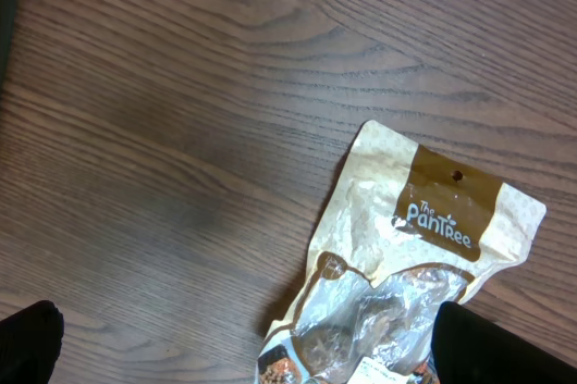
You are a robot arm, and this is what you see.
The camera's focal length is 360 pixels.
how far forward along the gripper's axis is the beige snack pouch relative to the finger tips
Report lengths in millimeters. A rough figure will do.
Approx. 141 millimeters.
What's the sideways correction so the jaws line up with the beige snack pouch in millimeters? A rough figure will do.
Right 129 millimeters.
